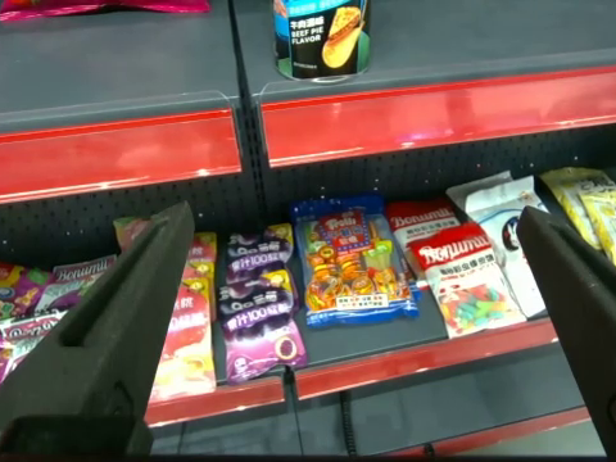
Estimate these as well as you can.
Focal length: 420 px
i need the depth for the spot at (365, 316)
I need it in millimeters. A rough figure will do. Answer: 591 millimetres
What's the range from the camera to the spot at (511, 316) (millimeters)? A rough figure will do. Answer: 599 millimetres
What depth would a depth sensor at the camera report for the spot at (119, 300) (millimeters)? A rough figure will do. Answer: 88 millimetres
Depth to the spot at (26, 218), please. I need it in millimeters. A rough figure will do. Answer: 657 millimetres
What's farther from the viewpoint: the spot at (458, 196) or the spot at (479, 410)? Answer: the spot at (479, 410)
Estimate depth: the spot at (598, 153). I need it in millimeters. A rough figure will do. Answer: 800 millimetres
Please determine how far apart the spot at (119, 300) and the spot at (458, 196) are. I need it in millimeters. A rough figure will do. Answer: 715 millimetres
